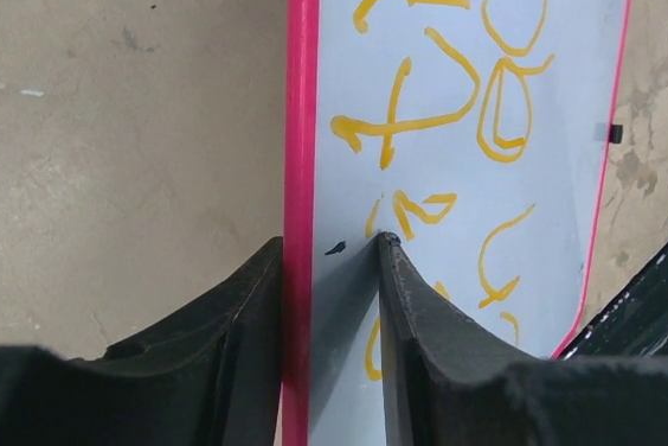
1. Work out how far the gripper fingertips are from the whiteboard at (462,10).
0.08 m.
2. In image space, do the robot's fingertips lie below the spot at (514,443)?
No.
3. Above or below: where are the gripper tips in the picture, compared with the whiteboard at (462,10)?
Below.
